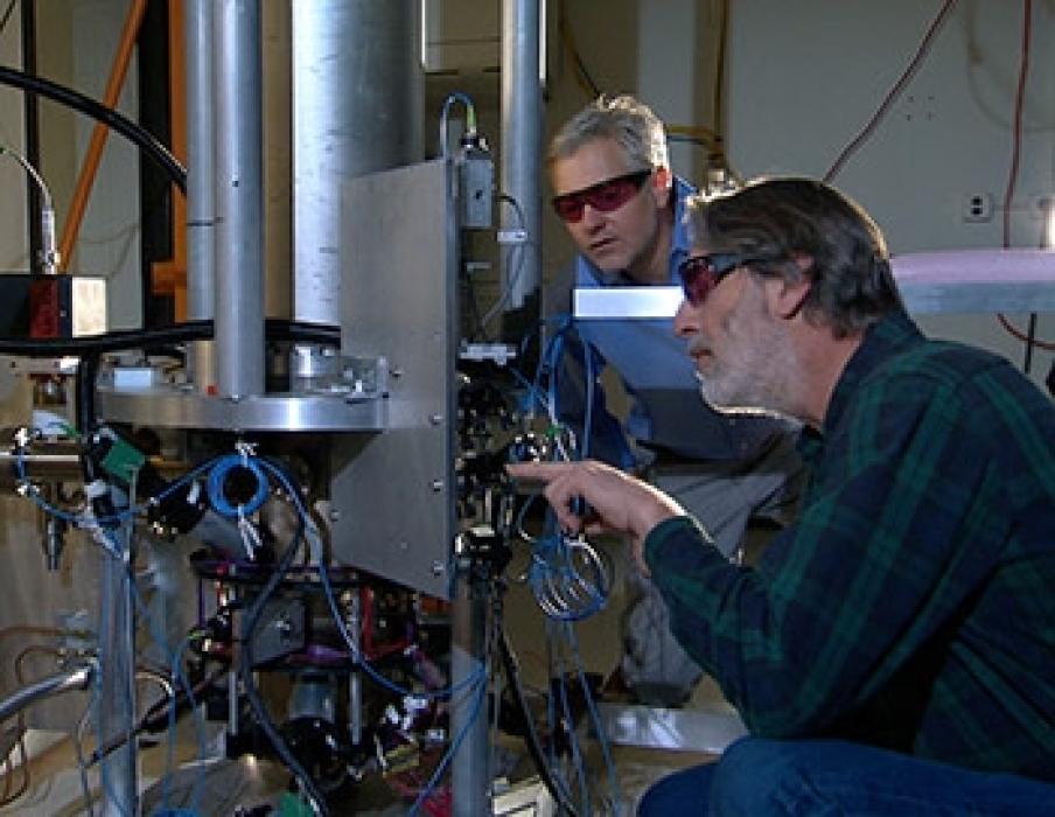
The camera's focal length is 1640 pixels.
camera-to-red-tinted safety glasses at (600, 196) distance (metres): 2.4
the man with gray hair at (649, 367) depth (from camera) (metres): 2.5
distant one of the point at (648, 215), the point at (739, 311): point at (648, 215)
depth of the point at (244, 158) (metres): 1.8
